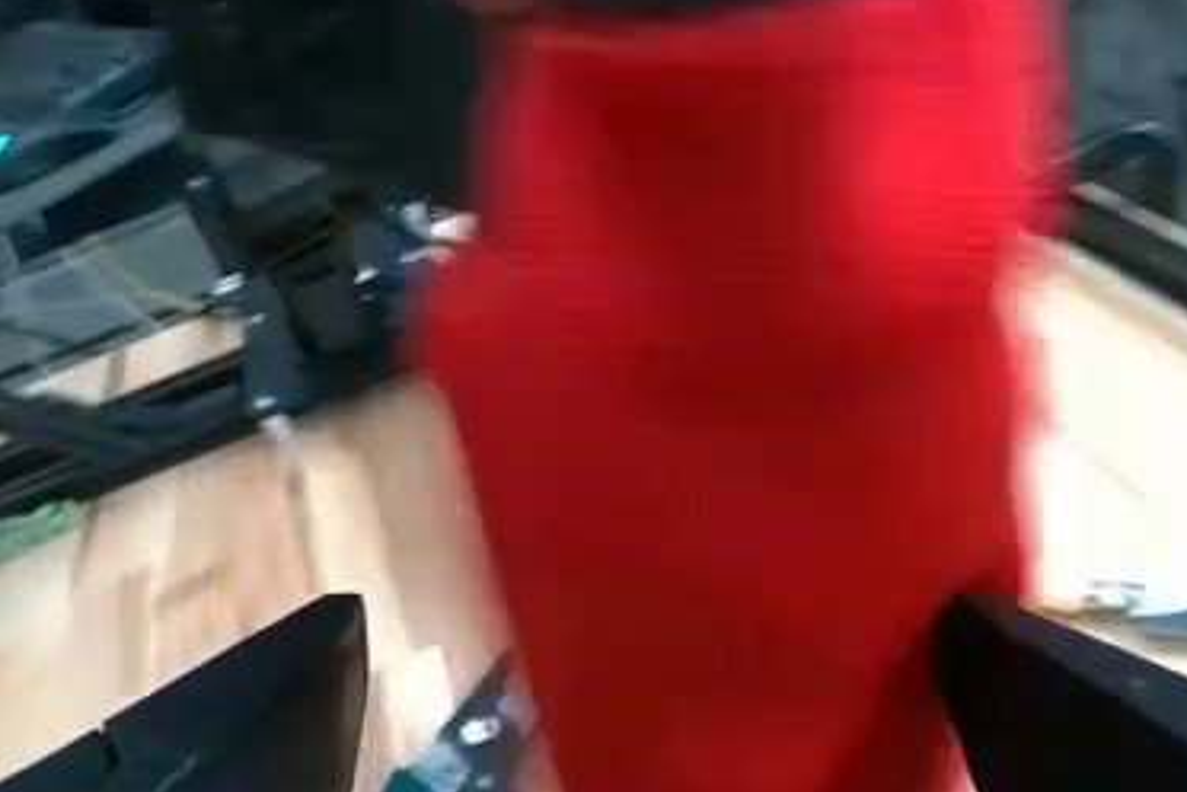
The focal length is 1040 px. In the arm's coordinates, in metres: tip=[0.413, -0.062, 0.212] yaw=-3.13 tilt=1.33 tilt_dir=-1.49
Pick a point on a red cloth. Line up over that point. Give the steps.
Red cloth: at (719, 336)
Where the gripper would land: (680, 629)
Offset right in the picture ≈ 0.011 m
Offset up in the picture ≈ -0.003 m
Picture right, in the arm's axes = (cos(yaw), sin(yaw)) = (cos(-3.13), sin(-3.13)) = (-1.000, -0.012)
Picture up, in the arm's axes = (-sin(yaw), cos(yaw)) = (0.012, -1.000)
Move = offset right × picture right + offset up × picture up = 0.011 × (-1.000, -0.012) + (-0.003) × (0.012, -1.000) = (-0.011, 0.003) m
Goal = tip + move = (0.413, -0.062) + (-0.011, 0.003) = (0.402, -0.059) m
Distance to move = √((-0.011)² + 0.003²) = 0.011 m
Already lined up (within 0.02 m)? 0.011 < 0.02, so yes
